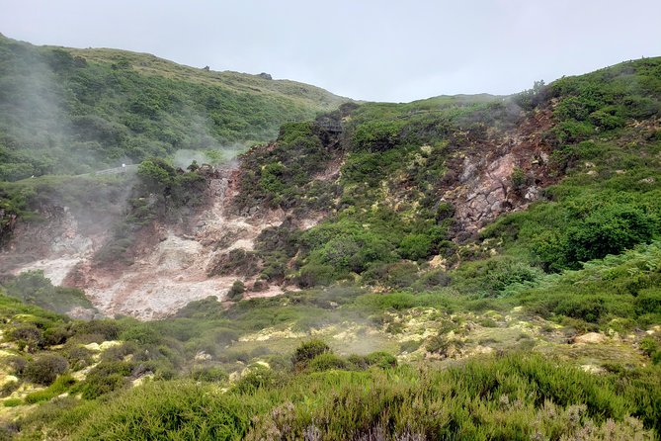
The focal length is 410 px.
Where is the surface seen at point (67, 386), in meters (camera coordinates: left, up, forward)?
(6.00, -3.78, 9.26)

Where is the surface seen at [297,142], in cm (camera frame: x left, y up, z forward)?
(305, 726, 3800)

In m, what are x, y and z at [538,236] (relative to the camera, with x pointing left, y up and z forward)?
(-9.09, -0.71, 17.69)

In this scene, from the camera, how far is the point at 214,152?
48.2m

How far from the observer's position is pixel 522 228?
63.4 ft

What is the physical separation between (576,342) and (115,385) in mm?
10091

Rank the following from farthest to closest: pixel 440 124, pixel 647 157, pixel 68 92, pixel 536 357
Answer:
pixel 68 92 > pixel 440 124 > pixel 647 157 > pixel 536 357

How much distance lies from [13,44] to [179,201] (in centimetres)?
5169

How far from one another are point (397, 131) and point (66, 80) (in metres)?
50.2

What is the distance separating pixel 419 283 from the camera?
61.1ft

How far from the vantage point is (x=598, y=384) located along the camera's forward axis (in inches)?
197

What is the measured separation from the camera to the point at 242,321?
16.7 m

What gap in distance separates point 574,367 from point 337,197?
1037 inches

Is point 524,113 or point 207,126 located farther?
point 207,126

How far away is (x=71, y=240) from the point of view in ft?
90.9

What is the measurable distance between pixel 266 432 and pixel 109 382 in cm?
702

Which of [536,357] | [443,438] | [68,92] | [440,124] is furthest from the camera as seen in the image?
[68,92]

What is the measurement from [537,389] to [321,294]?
49.3 ft

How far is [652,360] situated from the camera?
6805 mm

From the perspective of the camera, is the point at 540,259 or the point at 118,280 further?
the point at 118,280

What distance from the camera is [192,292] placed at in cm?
2325

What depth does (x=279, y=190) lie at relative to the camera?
33.8m

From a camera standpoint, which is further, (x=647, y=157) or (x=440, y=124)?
(x=440, y=124)
